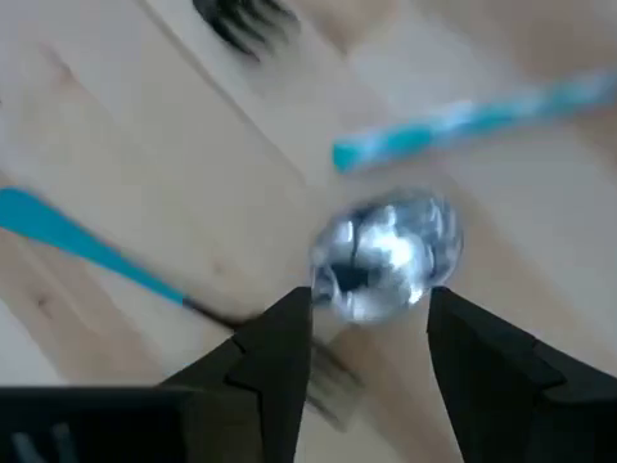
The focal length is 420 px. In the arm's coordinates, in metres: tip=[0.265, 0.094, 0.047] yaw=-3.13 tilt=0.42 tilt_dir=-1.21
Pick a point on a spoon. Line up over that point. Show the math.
Spoon: at (384, 251)
Spot straight below the gripper: (380, 289)
Error right in the image ≈ 0.002 m
Error up in the image ≈ 0.013 m
Image right, in the arm's axes = (cos(yaw), sin(yaw)) = (cos(-3.13), sin(-3.13)) = (-1.000, -0.012)
Image up, in the arm's axes = (-sin(yaw), cos(yaw)) = (0.012, -1.000)
Move = error right · image right + error up · image up = 0.002 · (-1.000, -0.012) + 0.013 · (0.012, -1.000) = (-0.002, -0.013) m
Target = tip + move = (0.265, 0.094) + (-0.002, -0.013) = (0.263, 0.081) m
Length of the move = √((-0.002)² + (-0.013)²) = 0.013 m
Lined up before moving (within 0.02 m)? 0.013 < 0.02, so yes
